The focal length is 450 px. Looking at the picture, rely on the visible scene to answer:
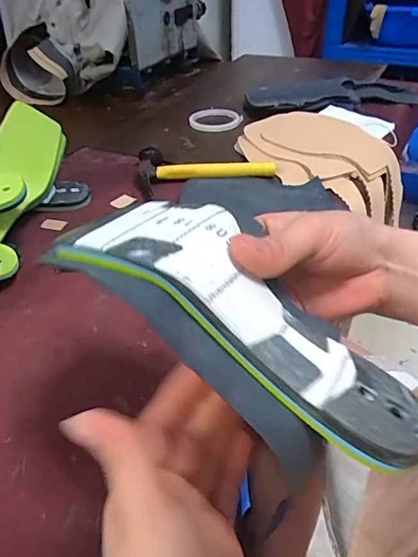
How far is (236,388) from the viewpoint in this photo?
0.202 meters

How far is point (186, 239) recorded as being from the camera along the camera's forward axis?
8.66 inches

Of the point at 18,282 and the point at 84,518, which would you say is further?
the point at 18,282

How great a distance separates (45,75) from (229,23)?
1867 mm

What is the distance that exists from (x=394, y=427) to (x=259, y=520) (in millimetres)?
132

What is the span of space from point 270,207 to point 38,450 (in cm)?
39.5

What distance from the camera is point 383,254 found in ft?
0.863

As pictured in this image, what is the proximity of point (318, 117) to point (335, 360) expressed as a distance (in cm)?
62.5

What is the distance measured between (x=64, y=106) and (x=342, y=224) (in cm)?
83.0

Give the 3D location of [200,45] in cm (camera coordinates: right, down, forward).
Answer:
(-2.1, -55.7, 107.1)

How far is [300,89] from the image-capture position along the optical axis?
2.872 feet

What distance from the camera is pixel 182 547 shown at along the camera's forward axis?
0.572 ft

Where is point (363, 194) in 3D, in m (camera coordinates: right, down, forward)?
(0.221, -0.120, 0.639)

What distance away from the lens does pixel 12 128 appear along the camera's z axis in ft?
1.811

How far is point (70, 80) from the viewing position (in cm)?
90.0

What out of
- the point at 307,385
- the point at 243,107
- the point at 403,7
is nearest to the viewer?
the point at 307,385

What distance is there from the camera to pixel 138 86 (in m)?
0.937

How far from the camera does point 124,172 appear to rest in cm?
69.2

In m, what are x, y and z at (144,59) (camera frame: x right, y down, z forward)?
(-0.128, -0.437, 0.895)

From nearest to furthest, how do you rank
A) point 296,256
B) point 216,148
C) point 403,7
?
1. point 296,256
2. point 216,148
3. point 403,7

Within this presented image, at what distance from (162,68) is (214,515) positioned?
94.2 cm

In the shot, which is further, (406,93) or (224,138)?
(406,93)

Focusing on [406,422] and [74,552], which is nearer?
[406,422]
